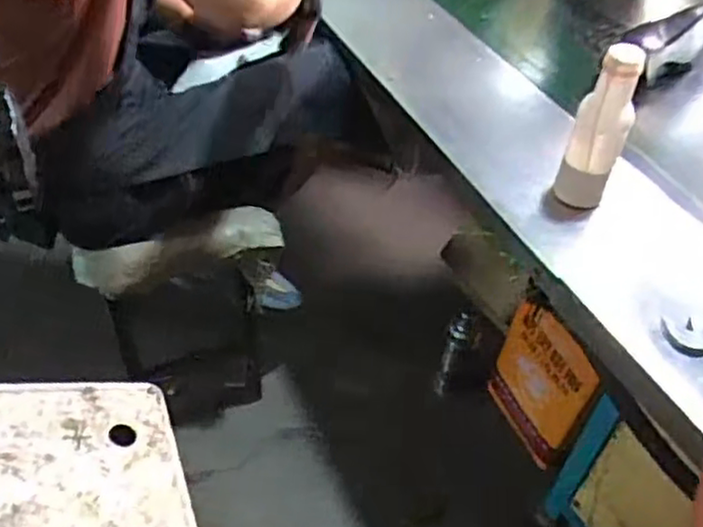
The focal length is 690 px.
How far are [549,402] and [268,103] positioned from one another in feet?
2.527

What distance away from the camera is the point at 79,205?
3.490ft

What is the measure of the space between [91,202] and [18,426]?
2.035 feet

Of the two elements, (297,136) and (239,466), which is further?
(239,466)

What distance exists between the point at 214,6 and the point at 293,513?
3.032 feet

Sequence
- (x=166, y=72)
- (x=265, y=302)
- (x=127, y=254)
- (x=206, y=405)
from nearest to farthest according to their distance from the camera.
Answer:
(x=127, y=254), (x=166, y=72), (x=265, y=302), (x=206, y=405)

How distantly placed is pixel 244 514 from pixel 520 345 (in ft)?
2.036

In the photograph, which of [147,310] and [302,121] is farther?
[147,310]

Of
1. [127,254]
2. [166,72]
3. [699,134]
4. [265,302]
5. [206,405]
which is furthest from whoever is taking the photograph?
[699,134]

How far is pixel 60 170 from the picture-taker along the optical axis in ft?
3.356

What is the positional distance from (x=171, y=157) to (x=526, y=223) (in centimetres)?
55.7

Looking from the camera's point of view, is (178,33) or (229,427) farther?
(229,427)

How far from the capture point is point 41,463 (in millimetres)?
495

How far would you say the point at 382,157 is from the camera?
4.342 feet

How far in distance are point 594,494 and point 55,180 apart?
984mm

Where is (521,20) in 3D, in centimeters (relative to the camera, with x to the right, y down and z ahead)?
(49.9, -71.3, 202.2)

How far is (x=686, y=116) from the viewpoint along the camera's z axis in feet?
6.171

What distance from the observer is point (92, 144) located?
1.015 meters

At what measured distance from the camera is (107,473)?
1.682 feet

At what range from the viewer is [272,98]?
3.627 ft

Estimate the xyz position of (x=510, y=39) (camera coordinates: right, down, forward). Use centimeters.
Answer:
(47.7, -67.1, 206.5)

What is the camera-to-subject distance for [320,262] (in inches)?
60.43

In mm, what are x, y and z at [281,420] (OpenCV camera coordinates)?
(-144, 321, 1416)
